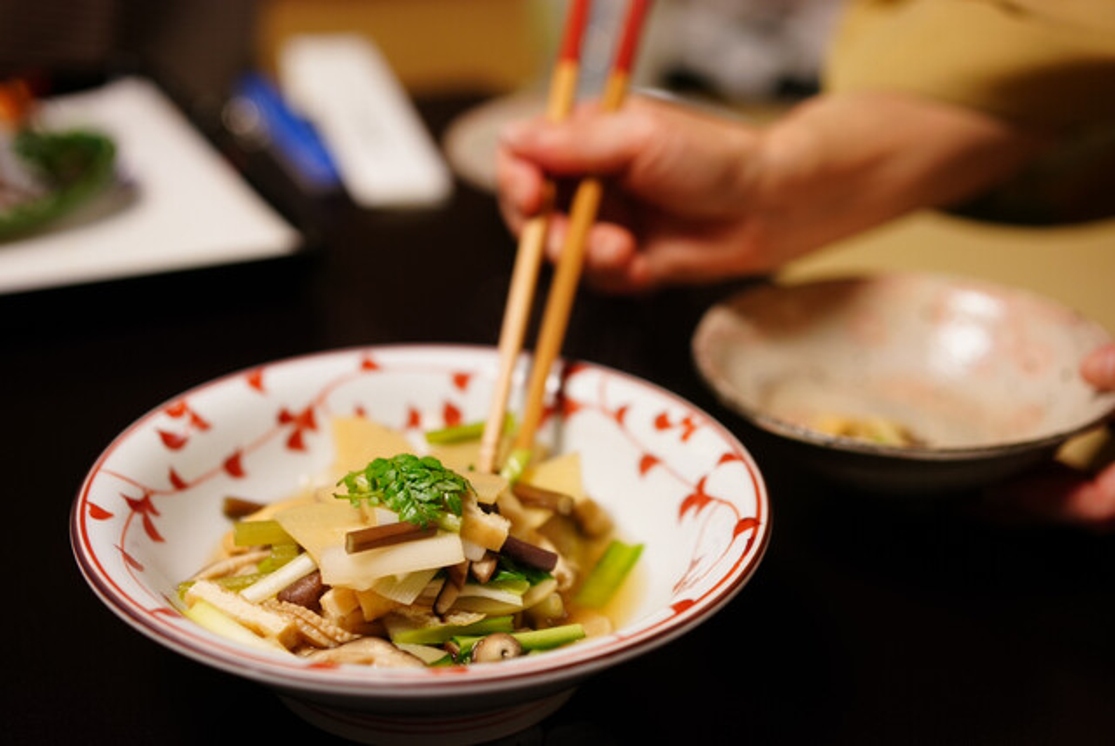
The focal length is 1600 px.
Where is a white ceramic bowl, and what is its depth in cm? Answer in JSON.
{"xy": [906, 375], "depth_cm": 66.1}
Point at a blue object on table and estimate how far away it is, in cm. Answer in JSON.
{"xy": [283, 133], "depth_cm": 89.7}
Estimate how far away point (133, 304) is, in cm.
70.1
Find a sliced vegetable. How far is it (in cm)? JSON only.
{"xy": [387, 560], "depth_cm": 46.4}
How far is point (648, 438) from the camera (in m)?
0.548
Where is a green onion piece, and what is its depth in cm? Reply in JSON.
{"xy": [527, 638], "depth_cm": 47.6}
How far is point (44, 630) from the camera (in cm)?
51.0
